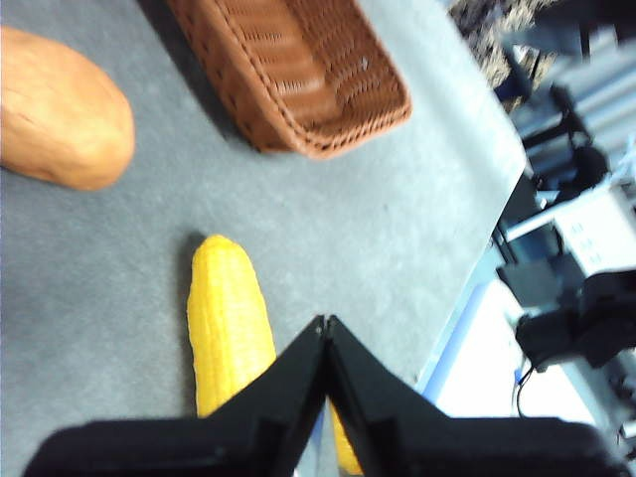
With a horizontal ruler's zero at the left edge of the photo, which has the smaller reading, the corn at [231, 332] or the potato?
the potato
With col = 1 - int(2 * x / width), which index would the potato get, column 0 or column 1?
column 1
